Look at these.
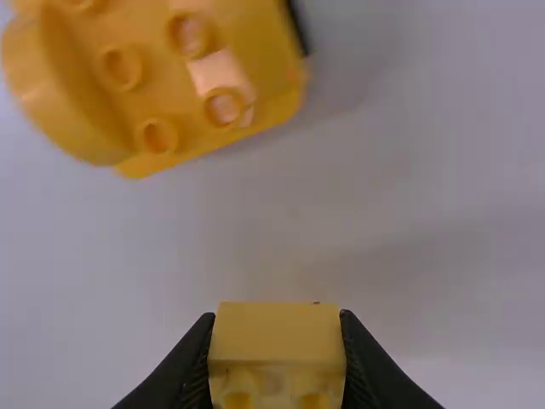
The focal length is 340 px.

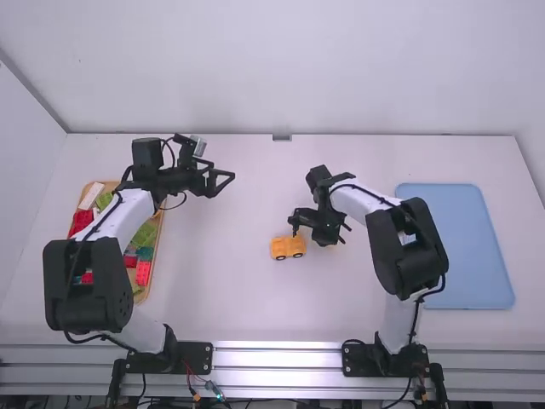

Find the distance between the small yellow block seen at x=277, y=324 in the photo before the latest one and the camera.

8.4 centimeters

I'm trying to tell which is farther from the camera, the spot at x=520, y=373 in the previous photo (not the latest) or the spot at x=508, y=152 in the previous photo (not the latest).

the spot at x=520, y=373 in the previous photo (not the latest)

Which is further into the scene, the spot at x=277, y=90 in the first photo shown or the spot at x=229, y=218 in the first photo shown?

the spot at x=229, y=218 in the first photo shown

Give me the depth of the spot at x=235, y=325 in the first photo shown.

8.4 centimeters

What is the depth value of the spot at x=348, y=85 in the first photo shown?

8.7 centimeters

